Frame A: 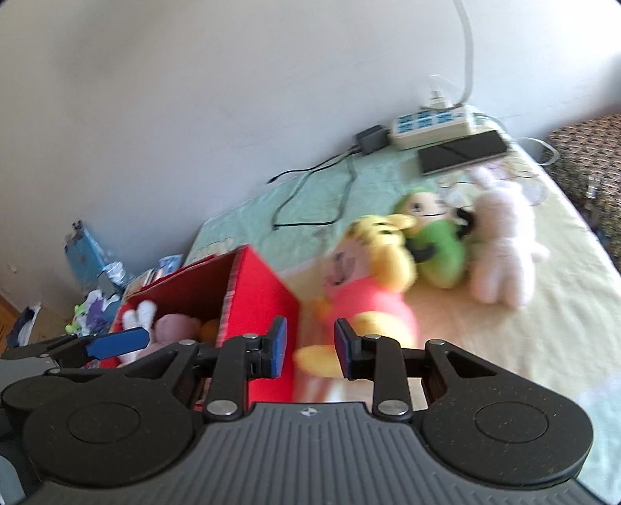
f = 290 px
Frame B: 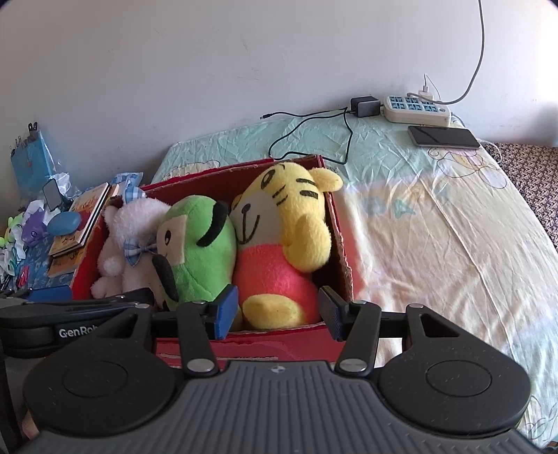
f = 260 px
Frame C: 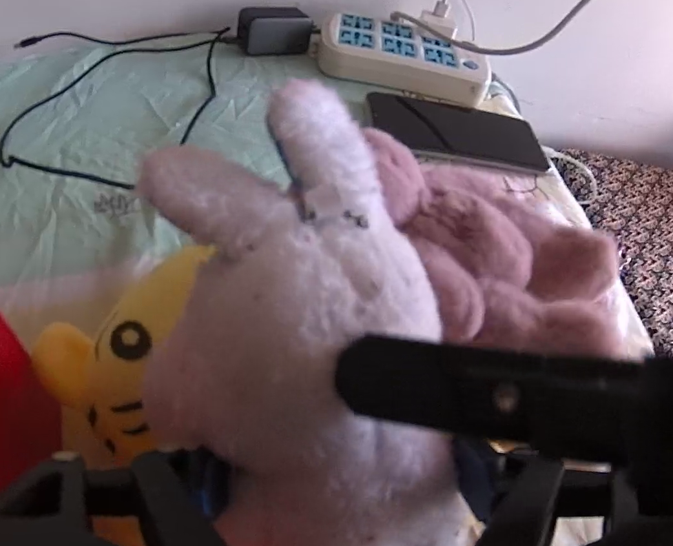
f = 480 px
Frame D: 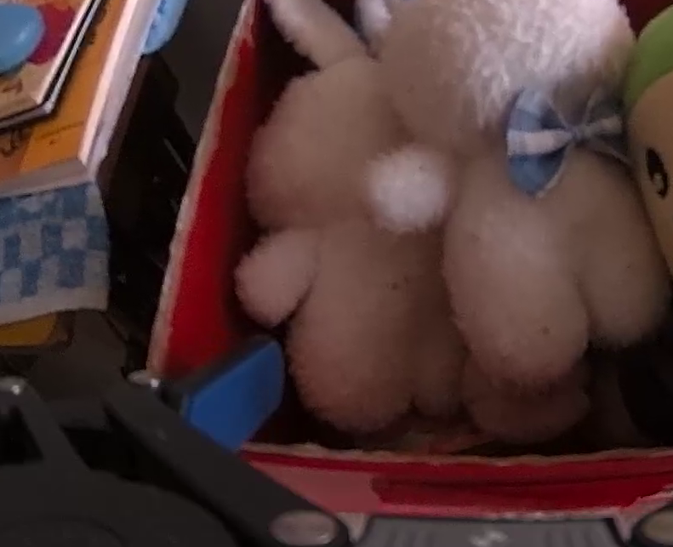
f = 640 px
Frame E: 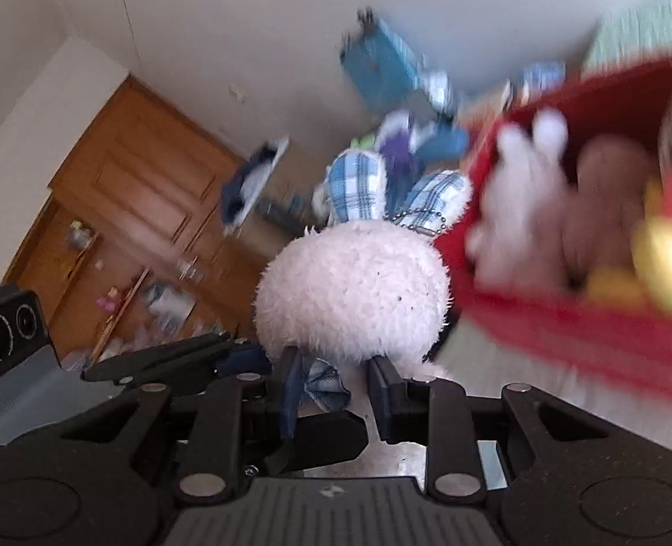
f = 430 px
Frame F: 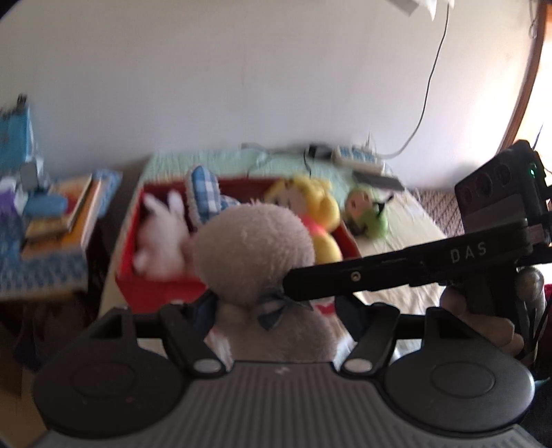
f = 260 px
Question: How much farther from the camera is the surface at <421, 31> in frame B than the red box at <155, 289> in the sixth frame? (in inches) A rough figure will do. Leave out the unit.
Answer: 7

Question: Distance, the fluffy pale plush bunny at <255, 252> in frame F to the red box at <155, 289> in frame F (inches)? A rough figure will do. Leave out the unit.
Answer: 8

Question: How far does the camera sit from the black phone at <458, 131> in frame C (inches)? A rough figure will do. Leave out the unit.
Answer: 16

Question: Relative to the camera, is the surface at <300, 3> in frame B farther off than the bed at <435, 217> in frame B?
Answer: yes

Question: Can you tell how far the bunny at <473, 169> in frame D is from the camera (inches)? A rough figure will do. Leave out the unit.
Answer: 7

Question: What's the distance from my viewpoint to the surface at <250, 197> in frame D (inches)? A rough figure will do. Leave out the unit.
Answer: 8

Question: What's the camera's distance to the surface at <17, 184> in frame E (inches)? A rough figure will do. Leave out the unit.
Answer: 88

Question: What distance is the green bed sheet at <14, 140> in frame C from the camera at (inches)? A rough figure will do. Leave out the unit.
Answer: 13

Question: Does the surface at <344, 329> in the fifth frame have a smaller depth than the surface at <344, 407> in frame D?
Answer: yes

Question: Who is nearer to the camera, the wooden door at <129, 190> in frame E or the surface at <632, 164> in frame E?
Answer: surface at <632, 164> in frame E

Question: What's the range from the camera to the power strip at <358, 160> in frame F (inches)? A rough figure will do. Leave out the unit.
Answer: 31

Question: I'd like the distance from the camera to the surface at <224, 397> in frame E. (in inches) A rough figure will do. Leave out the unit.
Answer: 3

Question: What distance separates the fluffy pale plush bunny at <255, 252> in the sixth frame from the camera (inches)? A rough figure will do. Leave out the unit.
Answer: 5

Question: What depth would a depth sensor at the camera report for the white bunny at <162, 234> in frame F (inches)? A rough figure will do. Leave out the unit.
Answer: 12

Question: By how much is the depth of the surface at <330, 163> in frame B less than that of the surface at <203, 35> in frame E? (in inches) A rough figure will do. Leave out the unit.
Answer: 33

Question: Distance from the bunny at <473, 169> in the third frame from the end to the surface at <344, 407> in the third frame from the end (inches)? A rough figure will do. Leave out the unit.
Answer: 3

